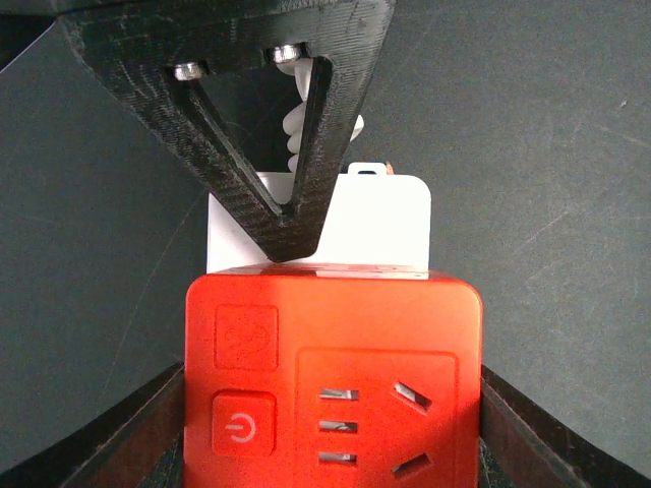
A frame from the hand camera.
**Question:** Less than 4in from the camera: is that where the strip at <366, 219> is? Yes or no? If something is missing from the image, reply not visible.
**Answer:** No

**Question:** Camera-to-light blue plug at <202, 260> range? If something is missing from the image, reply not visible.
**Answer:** not visible

**Question:** What's the camera's distance to the surface at <447, 343>?
**Answer:** ~3.0in

